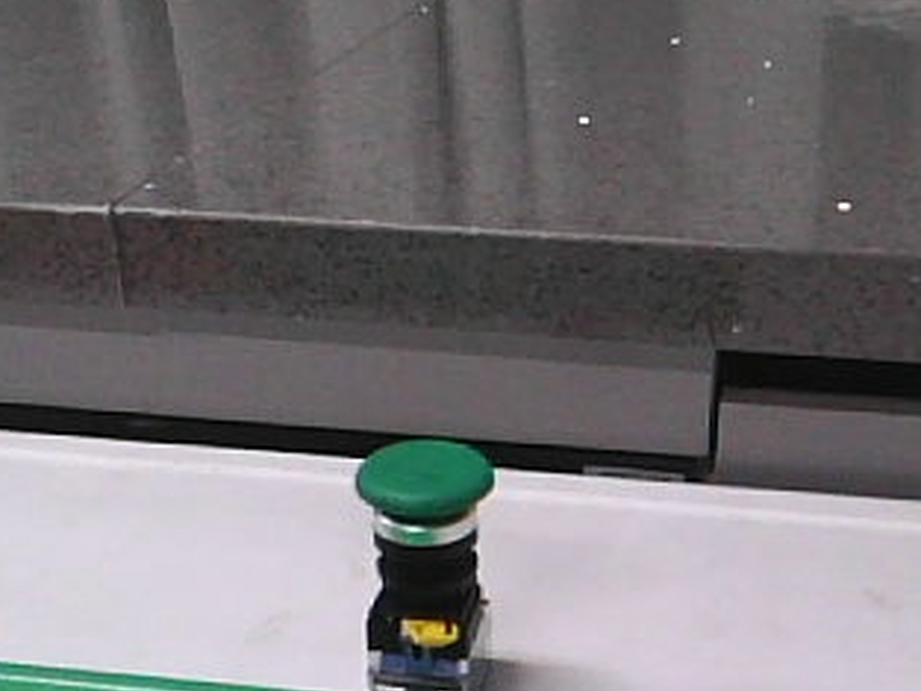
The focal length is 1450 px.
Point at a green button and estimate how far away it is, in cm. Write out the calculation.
Position in the image: (425, 483)
Edge pixels: (357, 480), (492, 480)
Size in pixels = 492 − 357 = 135 px
Physical size ≈ 3.7 cm
Distance from the camera = focal length × physical size / size in pixels = 1450 × 3.7 / 135 = 39.7 cm
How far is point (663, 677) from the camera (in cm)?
44.3
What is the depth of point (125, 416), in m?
0.59
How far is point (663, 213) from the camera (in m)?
0.53
